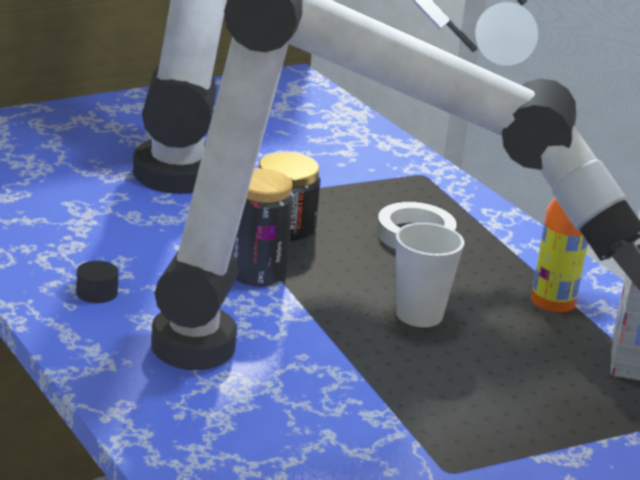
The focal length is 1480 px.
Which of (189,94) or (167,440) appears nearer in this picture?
(167,440)

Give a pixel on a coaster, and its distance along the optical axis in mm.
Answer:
[506, 34], 2030 mm

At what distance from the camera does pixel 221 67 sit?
2484 millimetres

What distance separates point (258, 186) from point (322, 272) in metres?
0.168

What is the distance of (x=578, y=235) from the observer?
1837 mm

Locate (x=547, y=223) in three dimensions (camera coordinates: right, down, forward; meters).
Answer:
(0.285, -0.021, 1.849)

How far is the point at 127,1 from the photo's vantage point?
2332mm

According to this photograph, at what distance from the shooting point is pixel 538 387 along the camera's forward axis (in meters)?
1.727

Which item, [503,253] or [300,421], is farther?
[503,253]

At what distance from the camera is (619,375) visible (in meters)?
1.761

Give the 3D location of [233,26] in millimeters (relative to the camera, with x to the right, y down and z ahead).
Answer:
(-88, -217, 1499)

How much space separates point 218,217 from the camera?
161.7cm

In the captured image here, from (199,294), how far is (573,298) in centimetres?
51.5

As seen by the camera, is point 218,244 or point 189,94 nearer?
point 218,244

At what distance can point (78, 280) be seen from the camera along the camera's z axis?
1804mm

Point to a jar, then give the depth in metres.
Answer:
[264,229], 1.831 metres

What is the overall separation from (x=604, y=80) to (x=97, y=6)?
2802 mm

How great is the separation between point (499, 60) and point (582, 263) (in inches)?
13.12

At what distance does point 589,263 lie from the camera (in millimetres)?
2012
